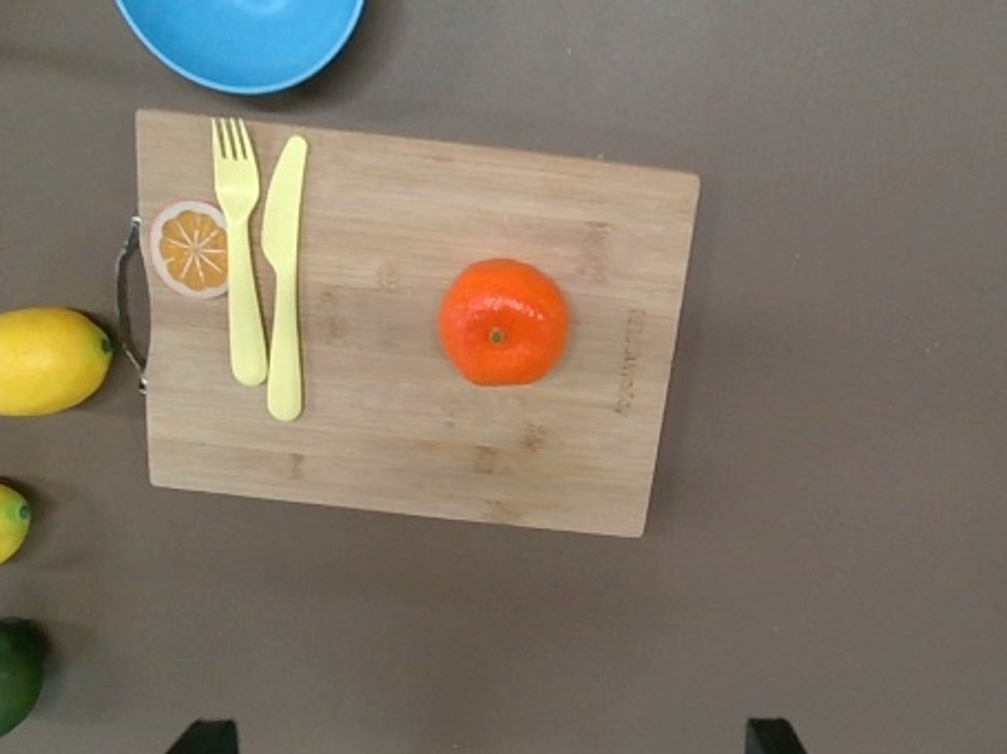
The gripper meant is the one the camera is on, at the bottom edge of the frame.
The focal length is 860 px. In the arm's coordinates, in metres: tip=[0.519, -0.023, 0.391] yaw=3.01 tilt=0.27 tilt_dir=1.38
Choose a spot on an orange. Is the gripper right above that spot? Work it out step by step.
Orange: pixel (505, 317)
Spot straight below the gripper: (538, 317)
Offset right in the image ≈ -0.017 m
Offset up in the image ≈ 0.002 m
Image right, in the arm's axes = (cos(yaw), sin(yaw)) = (cos(3.01), sin(3.01)) = (-0.991, 0.131)
Image up, in the arm's axes = (-sin(yaw), cos(yaw)) = (-0.131, -0.991)
Move = offset right × image right + offset up × image up = -0.017 × (-0.991, 0.131) + 0.002 × (-0.131, -0.991) = (0.017, -0.004) m
Target = tip + move = (0.519, -0.023) + (0.017, -0.004) = (0.536, -0.027) m
Distance to move = √(0.017² + (-0.004)²) = 0.017 m
Lined up (within 0.02 m)? 0.017 < 0.02, so yes
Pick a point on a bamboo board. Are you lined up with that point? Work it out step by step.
Bamboo board: pixel (392, 436)
Spot straight below the gripper: (538, 317)
Offset right in the image ≈ -0.098 m
Offset up in the image ≈ -0.091 m
Image right, in the arm's axes = (cos(yaw), sin(yaw)) = (cos(3.01), sin(3.01)) = (-0.991, 0.131)
Image up, in the arm's axes = (-sin(yaw), cos(yaw)) = (-0.131, -0.991)
Move = offset right × image right + offset up × image up = -0.098 × (-0.991, 0.131) + (-0.091) × (-0.131, -0.991) = (0.109, 0.077) m
Target = tip + move = (0.519, -0.023) + (0.109, 0.077) = (0.628, 0.054) m
Distance to move = √(0.109² + 0.077²) = 0.133 m
Lined up (within 0.02 m)? 0.133 ≥ 0.02, so no
